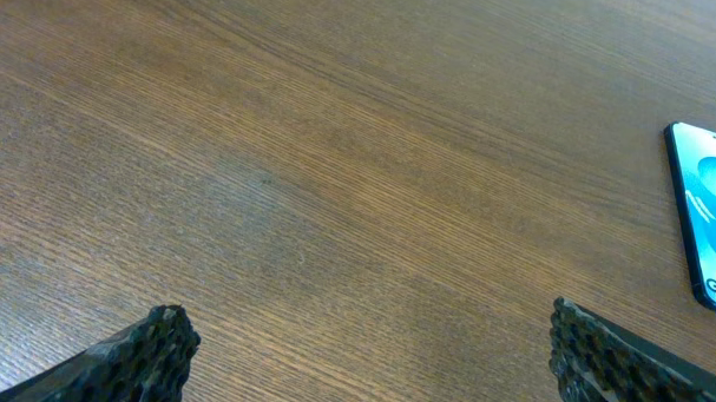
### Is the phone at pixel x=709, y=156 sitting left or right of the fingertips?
Right

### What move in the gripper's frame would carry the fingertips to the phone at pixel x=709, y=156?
Right by 0.259 m, down by 0.033 m and forward by 0.206 m

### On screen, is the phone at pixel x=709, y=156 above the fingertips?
Yes

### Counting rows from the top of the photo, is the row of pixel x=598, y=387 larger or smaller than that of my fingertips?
Larger

